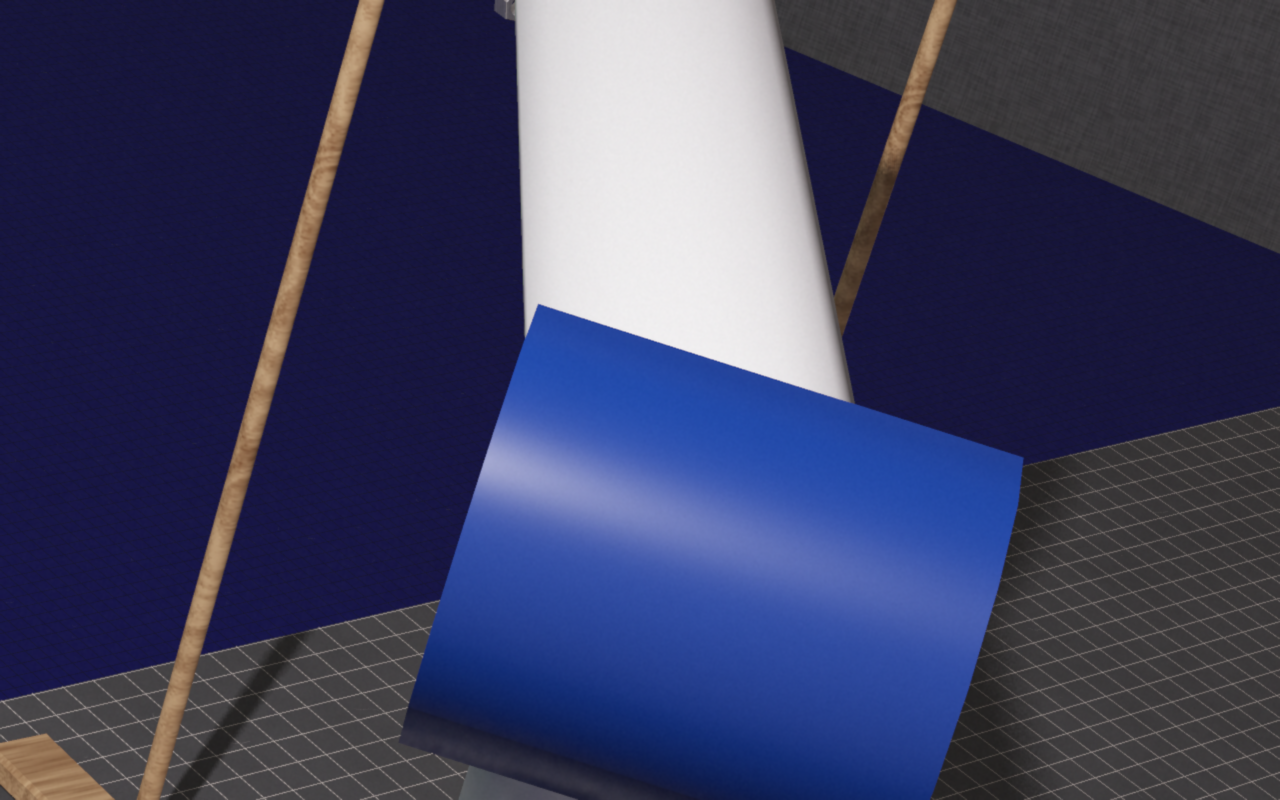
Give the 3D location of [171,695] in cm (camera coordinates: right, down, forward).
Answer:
(-17.6, 11.1, 170.3)

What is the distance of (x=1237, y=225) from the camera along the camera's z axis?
475.1 centimetres

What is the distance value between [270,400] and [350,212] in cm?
255.0

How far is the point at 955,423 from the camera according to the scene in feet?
13.64

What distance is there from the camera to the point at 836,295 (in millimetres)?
1856

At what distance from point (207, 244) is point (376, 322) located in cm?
17.3

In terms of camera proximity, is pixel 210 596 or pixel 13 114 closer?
pixel 210 596

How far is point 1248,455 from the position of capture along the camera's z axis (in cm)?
237.4

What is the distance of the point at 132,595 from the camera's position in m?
3.48

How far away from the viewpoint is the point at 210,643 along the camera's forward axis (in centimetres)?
344.5

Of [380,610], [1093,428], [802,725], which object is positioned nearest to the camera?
[802,725]

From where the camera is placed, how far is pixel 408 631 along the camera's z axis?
77.44 inches

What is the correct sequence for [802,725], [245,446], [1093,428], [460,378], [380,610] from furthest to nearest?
1. [1093,428]
2. [460,378]
3. [380,610]
4. [245,446]
5. [802,725]

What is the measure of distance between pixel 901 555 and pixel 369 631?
114.7 cm

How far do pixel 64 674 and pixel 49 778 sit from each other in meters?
1.60

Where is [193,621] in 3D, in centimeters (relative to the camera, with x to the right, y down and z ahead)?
(-16.6, 8.2, 168.8)

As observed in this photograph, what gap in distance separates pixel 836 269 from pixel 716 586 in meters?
3.58

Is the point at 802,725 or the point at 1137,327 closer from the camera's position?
the point at 802,725

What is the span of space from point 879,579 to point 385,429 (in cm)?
302.0

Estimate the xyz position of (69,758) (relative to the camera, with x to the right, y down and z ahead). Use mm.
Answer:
(-224, 141, 1781)

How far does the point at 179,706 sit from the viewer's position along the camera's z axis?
1.71 meters

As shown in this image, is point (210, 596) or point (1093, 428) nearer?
point (210, 596)

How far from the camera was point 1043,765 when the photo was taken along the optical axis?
2022 mm
